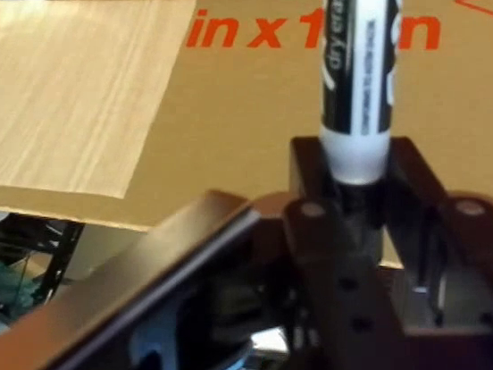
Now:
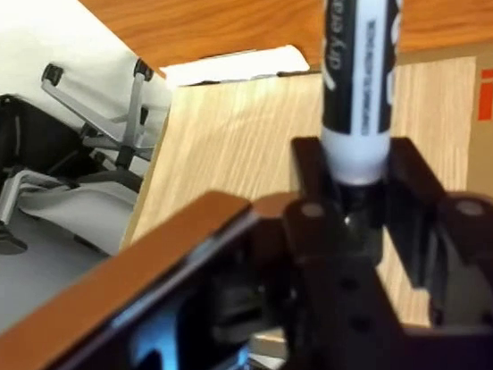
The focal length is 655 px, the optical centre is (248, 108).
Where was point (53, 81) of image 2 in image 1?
out of view
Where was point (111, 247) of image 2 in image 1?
out of view
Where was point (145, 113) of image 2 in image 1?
out of view
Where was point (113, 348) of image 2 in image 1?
on the gripper
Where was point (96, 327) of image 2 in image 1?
on the gripper
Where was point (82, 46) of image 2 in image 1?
out of view
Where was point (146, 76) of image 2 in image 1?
out of view
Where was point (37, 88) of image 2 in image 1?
out of view
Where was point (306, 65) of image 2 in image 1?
out of view
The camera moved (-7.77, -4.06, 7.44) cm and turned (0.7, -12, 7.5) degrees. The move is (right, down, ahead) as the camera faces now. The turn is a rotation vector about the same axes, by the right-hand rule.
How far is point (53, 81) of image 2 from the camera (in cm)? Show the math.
In image 1: out of view, so can't triangulate
Depth by eye: about 221.7 cm
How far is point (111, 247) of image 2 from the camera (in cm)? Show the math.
In image 1: out of view, so can't triangulate
Depth by eye: about 201.3 cm
